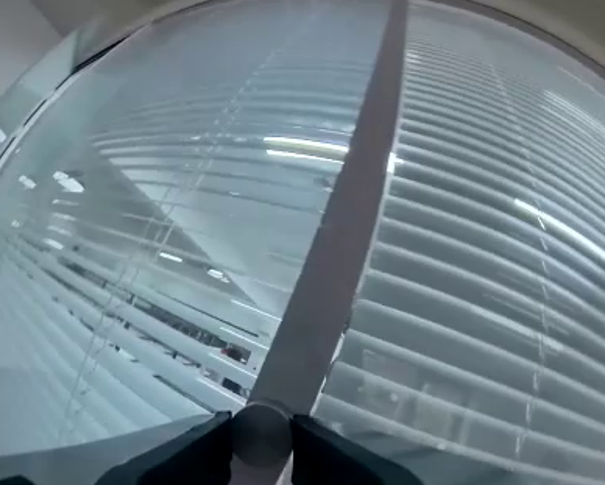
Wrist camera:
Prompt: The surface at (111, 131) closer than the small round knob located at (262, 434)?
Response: No

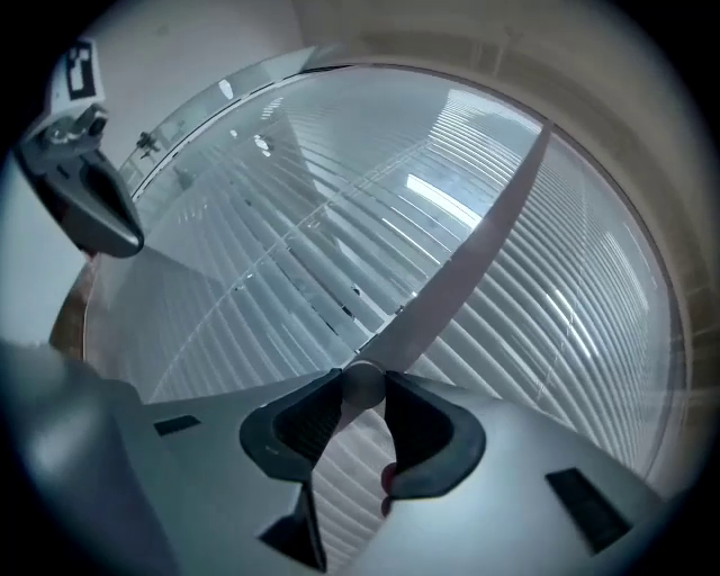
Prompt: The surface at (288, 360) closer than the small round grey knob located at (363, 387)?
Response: No

